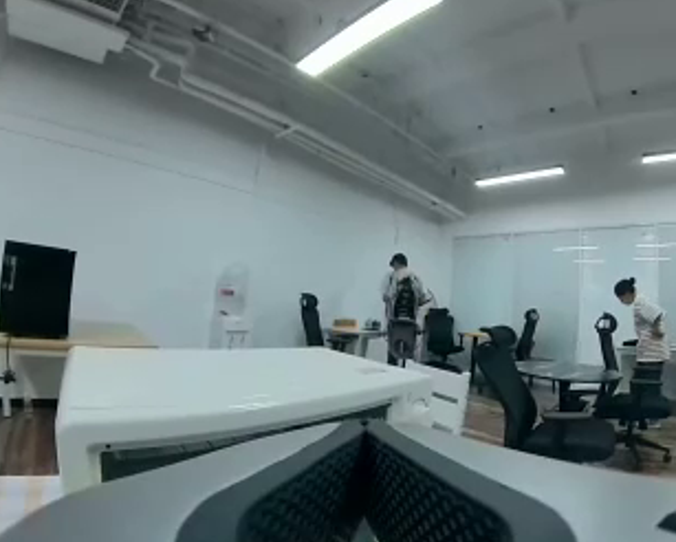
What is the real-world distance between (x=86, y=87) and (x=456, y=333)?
5.908 meters

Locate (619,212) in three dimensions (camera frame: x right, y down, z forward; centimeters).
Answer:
(401.9, -80.7, 381.2)

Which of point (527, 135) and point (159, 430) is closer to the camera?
point (159, 430)

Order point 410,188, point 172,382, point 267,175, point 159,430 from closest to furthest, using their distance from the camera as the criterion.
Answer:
point 159,430 < point 172,382 < point 267,175 < point 410,188

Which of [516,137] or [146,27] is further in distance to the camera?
[516,137]

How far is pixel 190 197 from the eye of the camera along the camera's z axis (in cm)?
296.4

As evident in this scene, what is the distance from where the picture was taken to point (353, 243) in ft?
14.309

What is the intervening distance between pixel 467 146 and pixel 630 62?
2.435 metres

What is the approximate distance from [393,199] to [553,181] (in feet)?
8.642

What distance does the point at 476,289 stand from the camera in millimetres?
5311

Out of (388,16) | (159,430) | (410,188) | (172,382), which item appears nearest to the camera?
(159,430)

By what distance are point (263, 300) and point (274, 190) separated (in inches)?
47.24

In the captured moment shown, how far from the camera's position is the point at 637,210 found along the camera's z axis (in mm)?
3624

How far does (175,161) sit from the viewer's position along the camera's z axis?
285.2 centimetres

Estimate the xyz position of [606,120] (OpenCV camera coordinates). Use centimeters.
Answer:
(321.4, -180.4, 307.7)

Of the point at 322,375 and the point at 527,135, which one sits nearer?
the point at 322,375

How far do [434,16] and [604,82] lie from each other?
85.33 inches

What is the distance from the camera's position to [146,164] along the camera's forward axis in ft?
8.789

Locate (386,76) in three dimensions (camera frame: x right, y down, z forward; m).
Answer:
(0.536, -2.243, 3.452)

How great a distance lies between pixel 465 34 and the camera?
103.29 inches

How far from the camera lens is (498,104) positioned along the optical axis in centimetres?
367.5

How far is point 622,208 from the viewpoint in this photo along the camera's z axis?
3.791 m

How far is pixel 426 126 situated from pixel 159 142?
3.507 m
